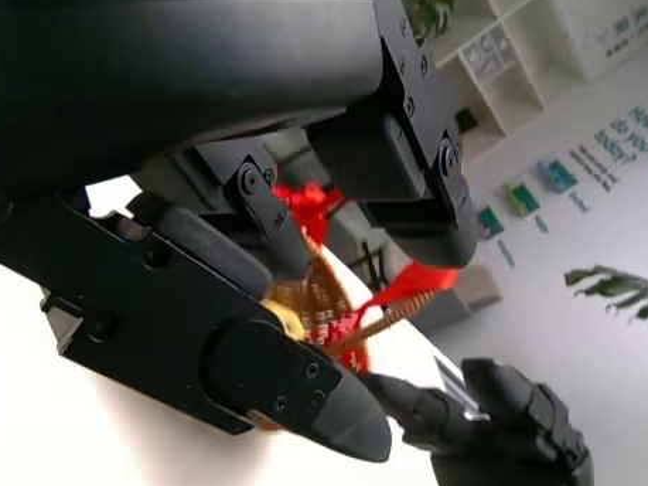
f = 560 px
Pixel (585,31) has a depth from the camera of 355.3 centimeters.
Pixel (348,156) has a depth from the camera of 14.0 centimeters.
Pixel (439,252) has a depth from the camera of 16.6 centimeters.
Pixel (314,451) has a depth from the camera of 48.0 centimeters.
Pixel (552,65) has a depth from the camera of 382.1 centimeters.
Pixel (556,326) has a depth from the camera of 282.8 centimeters.
